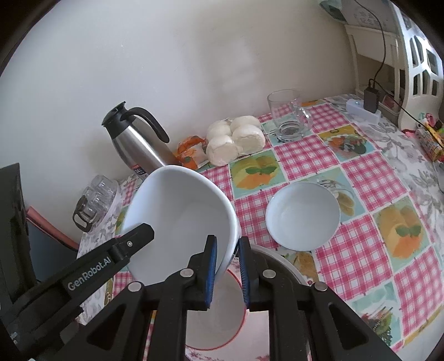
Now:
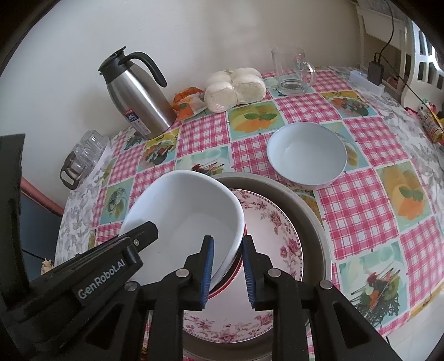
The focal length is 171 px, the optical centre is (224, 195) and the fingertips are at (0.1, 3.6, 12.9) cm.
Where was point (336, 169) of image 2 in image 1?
[331, 227]
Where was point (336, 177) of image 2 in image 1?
[332, 235]
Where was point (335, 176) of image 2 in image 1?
[331, 235]
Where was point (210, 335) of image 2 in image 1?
out of view
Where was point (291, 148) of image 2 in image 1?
[288, 213]
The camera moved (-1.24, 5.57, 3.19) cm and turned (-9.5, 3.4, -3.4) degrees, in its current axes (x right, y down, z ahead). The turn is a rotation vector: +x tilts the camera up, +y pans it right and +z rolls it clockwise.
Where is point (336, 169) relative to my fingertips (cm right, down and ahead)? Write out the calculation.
Match in image 1: (331, 227)
Lens distortion: too large to triangulate
Depth ≈ 18.9 cm
Right of the camera ≈ 14.8 cm
Down from the camera ≈ -3.5 cm
From the fingertips = (right, down, depth) - fingertips = (14.8, -3.5, 18.9) - (0.1, 3.6, 12.9) = (14.7, -7.1, 6.0) cm
Would closing now pinch that exact spot? no
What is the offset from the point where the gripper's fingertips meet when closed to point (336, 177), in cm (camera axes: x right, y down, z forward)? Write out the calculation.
Match in image 1: (332, 235)
Lens distortion: too large to triangulate
Depth ≈ 17.3 cm
Right of the camera ≈ 13.5 cm
Down from the camera ≈ -2.2 cm
From the fingertips = (right, down, depth) - fingertips = (13.5, -2.2, 17.3) - (0.1, 3.6, 12.9) = (13.4, -5.8, 4.4) cm
Would closing now pinch that exact spot? no
